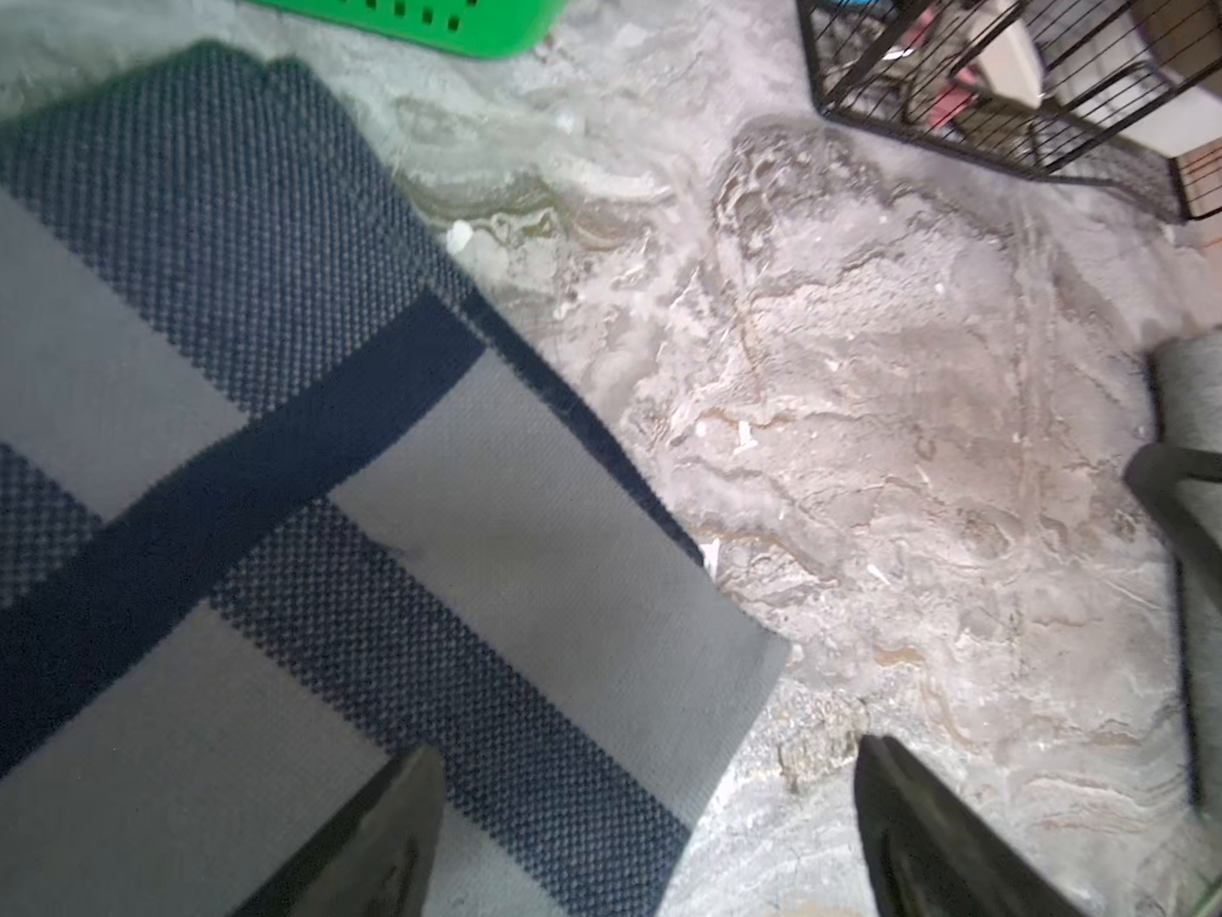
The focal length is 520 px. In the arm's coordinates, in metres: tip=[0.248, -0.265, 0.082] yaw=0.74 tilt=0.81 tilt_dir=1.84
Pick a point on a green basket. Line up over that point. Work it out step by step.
Green basket: at (479, 22)
Going straight down, the gripper lands at: (552, 696)
Offset right in the picture ~ -0.037 m
Offset up in the picture ~ 0.182 m
Picture right, in the arm's axes = (cos(yaw), sin(yaw)) = (cos(0.74), sin(0.74)) = (0.738, 0.674)
Picture up, in the arm's axes = (-sin(yaw), cos(yaw)) = (-0.674, 0.738)
Move = offset right * picture right + offset up * picture up = -0.037 * (0.738, 0.674) + 0.182 * (-0.674, 0.738) = (-0.150, 0.109) m
Target = tip + move = (0.248, -0.265) + (-0.150, 0.109) = (0.098, -0.156) m
Length of the move = sqrt((-0.150)**2 + 0.109**2) = 0.185 m
Lined up before the move (within 0.02 m)? 0.185 >= 0.02, so no
